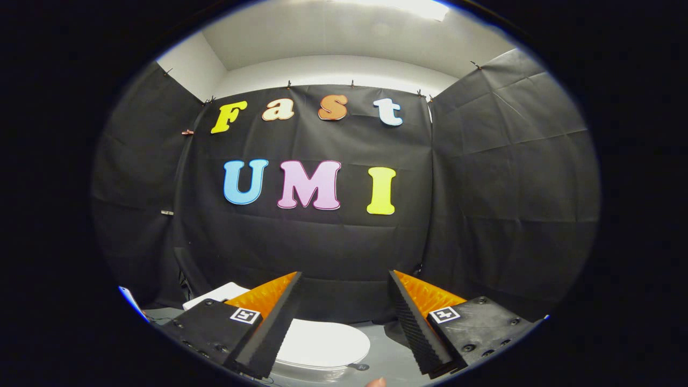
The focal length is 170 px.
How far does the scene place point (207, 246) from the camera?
89.6 cm

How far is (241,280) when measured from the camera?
907mm

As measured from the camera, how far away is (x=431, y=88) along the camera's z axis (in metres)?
1.15

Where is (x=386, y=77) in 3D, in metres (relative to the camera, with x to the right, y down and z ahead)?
(0.329, -1.211, 1.142)

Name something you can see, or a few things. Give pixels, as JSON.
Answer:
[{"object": "lid", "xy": [321, 344]}]

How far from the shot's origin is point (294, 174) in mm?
988

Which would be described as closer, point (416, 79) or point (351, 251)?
point (351, 251)

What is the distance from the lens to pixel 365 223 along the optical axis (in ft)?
3.22

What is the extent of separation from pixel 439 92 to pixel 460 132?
2.575 feet

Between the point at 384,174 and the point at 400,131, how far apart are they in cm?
37.8

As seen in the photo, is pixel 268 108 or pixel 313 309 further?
pixel 268 108

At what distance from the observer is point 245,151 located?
3.213ft

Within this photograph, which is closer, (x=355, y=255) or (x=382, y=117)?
(x=355, y=255)

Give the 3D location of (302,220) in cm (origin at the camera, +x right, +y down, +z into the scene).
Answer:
(-26.5, 15.9, 96.7)

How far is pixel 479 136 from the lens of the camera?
667mm

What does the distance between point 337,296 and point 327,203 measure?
2.278 feet

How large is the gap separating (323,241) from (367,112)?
100.4cm

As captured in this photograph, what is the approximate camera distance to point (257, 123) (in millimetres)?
1004
